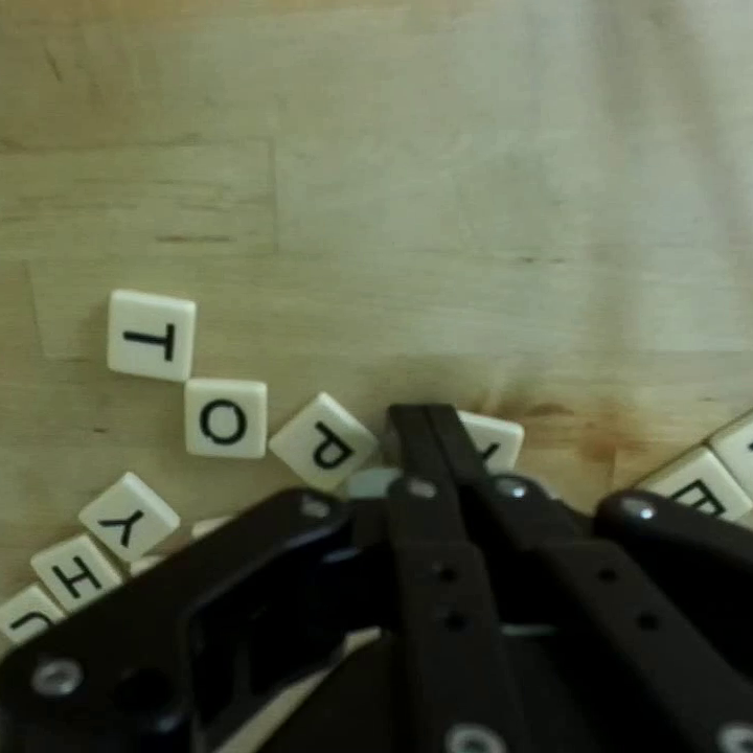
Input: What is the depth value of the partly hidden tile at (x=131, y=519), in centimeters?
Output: 18.9 cm
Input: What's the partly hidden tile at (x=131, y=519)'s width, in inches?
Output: 0.7 in
